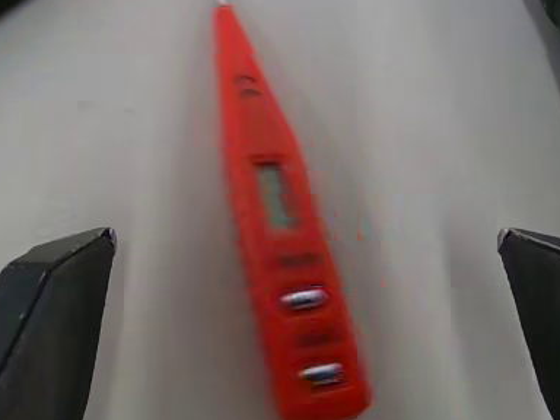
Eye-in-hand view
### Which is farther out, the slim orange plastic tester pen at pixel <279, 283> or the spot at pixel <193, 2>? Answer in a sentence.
Of the two, the slim orange plastic tester pen at pixel <279, 283> and the spot at pixel <193, 2>, the farther is the spot at pixel <193, 2>.

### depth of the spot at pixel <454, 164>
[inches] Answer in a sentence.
The distance between the lens and the spot at pixel <454, 164> is 5.7 in.

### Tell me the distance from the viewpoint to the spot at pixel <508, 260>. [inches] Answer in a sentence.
From the lens, the spot at pixel <508, 260> is about 4.1 in away.

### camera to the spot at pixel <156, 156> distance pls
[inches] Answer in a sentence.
Relative to the camera, the spot at pixel <156, 156> sits at a depth of 5.2 in.

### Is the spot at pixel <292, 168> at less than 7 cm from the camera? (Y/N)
N

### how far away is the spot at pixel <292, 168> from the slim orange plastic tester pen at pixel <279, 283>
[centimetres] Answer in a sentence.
The straight-line distance between the slim orange plastic tester pen at pixel <279, 283> and the spot at pixel <292, 168> is 2.7 cm.

